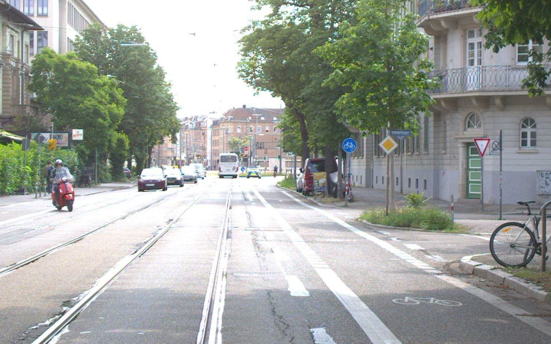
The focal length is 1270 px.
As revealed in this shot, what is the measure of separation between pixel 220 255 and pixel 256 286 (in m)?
5.51

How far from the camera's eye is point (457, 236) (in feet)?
95.7

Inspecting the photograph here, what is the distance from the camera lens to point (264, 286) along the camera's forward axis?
16.1 metres

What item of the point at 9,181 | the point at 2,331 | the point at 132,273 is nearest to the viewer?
the point at 2,331

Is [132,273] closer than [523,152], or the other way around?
[132,273]

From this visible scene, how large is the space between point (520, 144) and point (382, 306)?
123ft

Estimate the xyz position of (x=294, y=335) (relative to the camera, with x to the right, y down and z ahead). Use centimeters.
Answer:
(17, 148, 1150)

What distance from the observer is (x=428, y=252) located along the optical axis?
24167 mm

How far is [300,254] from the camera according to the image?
2216cm

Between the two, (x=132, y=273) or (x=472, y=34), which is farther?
(x=472, y=34)

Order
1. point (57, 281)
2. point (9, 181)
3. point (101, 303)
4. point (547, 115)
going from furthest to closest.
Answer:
1. point (9, 181)
2. point (547, 115)
3. point (57, 281)
4. point (101, 303)

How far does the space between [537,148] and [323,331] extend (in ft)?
131

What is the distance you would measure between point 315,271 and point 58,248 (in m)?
6.43

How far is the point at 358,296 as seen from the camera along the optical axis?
49.1ft

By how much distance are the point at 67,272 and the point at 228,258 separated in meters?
3.92

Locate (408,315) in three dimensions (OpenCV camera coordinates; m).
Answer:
(1.38, 1.49, 13.24)

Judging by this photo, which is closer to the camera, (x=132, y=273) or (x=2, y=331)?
(x=2, y=331)

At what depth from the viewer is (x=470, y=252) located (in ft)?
79.2

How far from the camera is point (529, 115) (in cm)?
5036

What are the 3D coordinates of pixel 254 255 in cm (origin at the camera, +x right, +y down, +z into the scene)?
(-36, 142, 2169)

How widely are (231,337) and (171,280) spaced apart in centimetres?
554

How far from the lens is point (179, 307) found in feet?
44.4

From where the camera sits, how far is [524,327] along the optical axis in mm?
12601
